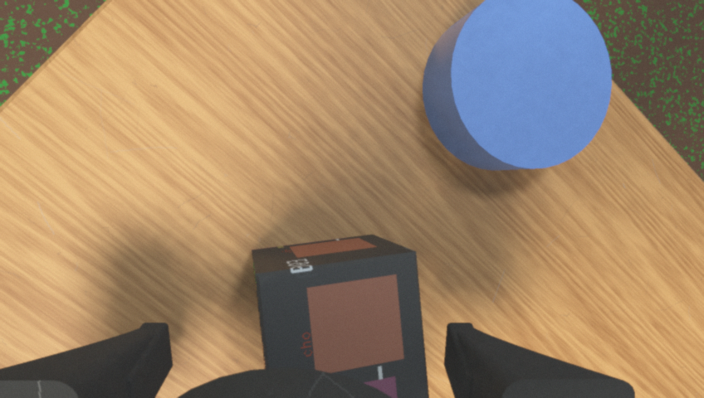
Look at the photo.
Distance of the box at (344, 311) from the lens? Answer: Approx. 4.7 inches.
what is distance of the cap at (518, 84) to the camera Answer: Approx. 5.9 inches.
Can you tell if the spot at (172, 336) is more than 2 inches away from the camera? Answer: Yes.
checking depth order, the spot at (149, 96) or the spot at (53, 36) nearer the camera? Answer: The spot at (149, 96).
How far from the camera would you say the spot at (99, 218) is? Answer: Approx. 5.7 inches.
